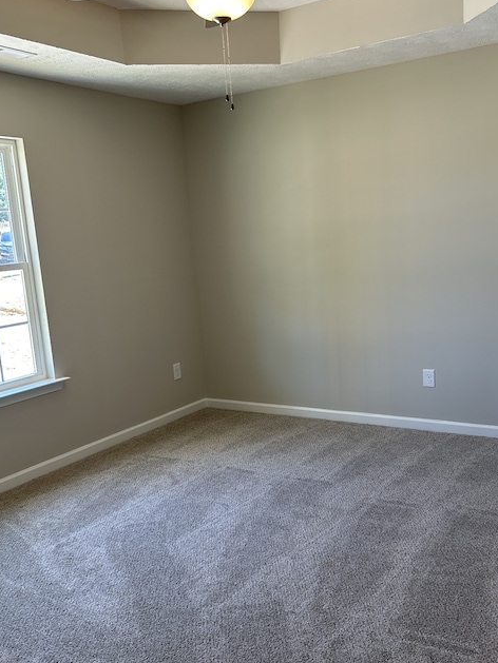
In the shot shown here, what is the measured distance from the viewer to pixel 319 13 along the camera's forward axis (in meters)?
3.85

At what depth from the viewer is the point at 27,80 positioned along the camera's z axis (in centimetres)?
398

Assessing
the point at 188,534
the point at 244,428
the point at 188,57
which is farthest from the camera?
the point at 244,428

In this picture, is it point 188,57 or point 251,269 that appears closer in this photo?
point 188,57

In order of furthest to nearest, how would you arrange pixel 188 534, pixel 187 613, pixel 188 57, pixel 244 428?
pixel 244 428 > pixel 188 57 > pixel 188 534 > pixel 187 613

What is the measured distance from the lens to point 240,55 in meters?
3.96

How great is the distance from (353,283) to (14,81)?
99.5 inches

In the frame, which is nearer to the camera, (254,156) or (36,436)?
(36,436)

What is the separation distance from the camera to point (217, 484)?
3752 millimetres

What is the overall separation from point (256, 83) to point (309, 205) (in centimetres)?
91

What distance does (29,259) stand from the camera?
4.07 m

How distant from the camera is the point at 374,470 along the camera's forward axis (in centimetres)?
376

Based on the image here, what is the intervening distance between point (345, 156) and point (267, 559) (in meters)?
2.87

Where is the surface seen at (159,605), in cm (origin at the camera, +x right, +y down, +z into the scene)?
(-36, 111, 254)

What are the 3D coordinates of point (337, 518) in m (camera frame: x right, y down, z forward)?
(0.45, 0.95, 3.19)

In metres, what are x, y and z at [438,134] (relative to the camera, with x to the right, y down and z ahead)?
(1.22, -1.27, 4.15)

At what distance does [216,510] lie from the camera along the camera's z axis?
3401 millimetres

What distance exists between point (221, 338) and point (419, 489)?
2392 mm

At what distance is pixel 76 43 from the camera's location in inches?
138

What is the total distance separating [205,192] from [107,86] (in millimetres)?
1154

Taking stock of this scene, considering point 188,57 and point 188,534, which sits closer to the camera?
point 188,534

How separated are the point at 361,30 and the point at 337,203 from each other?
1193 mm

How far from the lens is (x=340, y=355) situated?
15.6 feet
